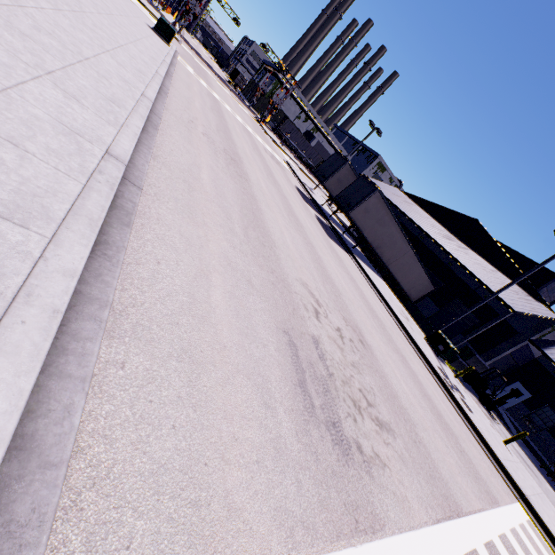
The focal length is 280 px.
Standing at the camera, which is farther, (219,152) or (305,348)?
(219,152)

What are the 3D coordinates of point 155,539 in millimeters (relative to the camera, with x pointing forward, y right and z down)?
(2054, -878, 1894)

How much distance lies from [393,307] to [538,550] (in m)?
11.4

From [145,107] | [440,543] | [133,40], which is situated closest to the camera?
[440,543]

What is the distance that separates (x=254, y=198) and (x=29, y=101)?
297 inches

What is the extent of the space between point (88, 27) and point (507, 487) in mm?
20971

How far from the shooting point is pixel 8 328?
1.99 metres

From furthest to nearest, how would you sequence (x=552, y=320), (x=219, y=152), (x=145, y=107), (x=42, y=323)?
(x=552, y=320), (x=219, y=152), (x=145, y=107), (x=42, y=323)

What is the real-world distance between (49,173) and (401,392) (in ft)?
31.3

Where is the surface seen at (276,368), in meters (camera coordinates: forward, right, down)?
(4.57, -0.01, 1.47)

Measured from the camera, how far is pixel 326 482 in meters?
3.70

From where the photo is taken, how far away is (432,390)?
1172 centimetres

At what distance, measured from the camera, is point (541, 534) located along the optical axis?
31.0 feet

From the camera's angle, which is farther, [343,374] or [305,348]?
[343,374]

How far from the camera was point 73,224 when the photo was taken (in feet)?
10.0

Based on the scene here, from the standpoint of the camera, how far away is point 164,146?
7570 millimetres

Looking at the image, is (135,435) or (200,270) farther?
(200,270)

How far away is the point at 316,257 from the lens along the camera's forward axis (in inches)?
485

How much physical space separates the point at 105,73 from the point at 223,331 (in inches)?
292

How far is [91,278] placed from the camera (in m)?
3.04

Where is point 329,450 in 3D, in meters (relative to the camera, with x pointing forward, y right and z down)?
(4.17, 0.76, 2.55)

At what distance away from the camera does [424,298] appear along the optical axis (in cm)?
3013

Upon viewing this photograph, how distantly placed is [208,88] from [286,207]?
18482 mm
